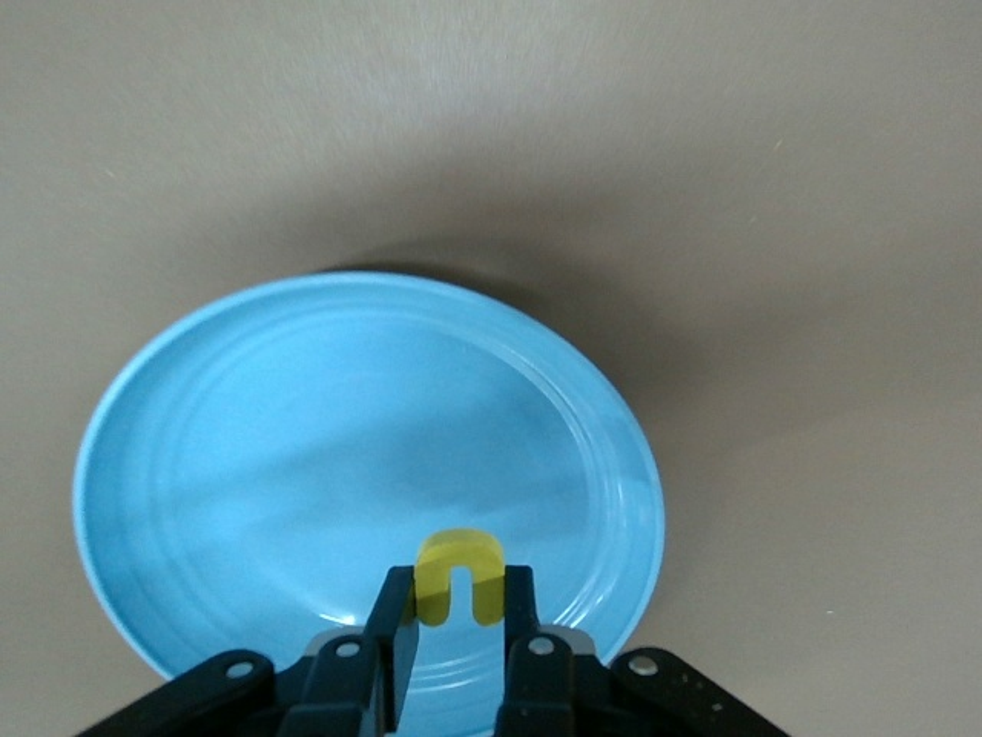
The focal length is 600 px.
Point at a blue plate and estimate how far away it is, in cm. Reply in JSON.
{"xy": [322, 421], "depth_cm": 20.7}
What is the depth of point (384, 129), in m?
0.177
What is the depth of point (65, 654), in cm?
24.8
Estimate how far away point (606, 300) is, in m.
0.200
